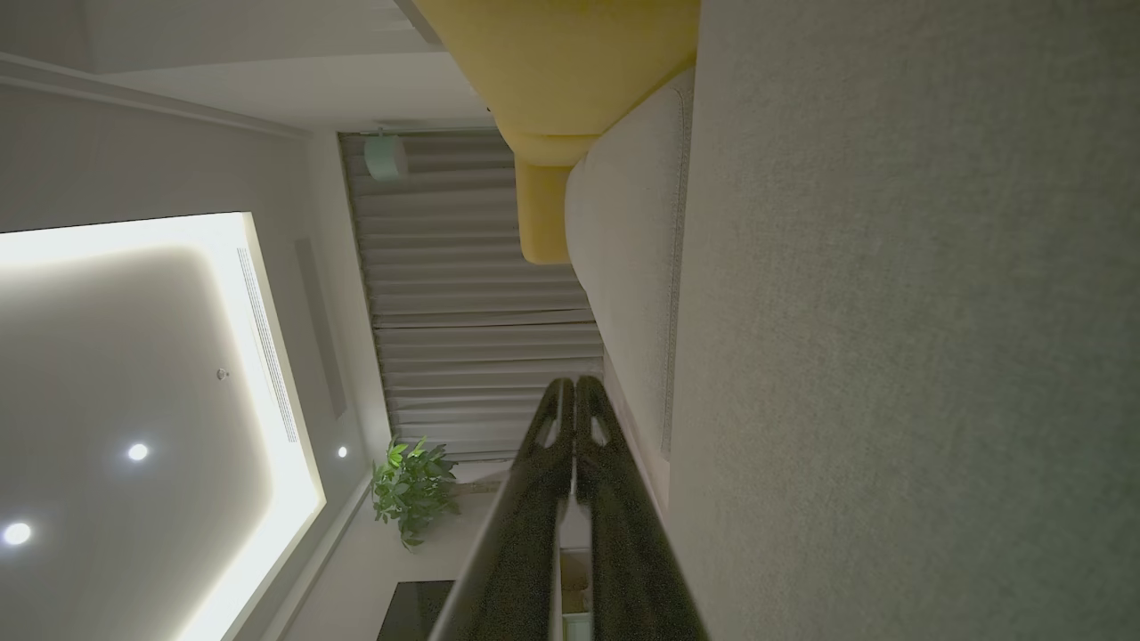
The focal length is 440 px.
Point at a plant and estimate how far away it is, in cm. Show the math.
Location: (413, 479)
Opposite edges: (373, 500), (454, 487)
Span in the image = √((454 - 373)² + (500 - 487)²) = 82 px
Physical span ≈ 61.0 cm
Distance from the camera = focal length × physical span / span in the image = 440 × 61.0 / 82 = 327.3 cm
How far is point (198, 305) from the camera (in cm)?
242.9
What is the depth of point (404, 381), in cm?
400.5
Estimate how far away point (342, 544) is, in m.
3.342
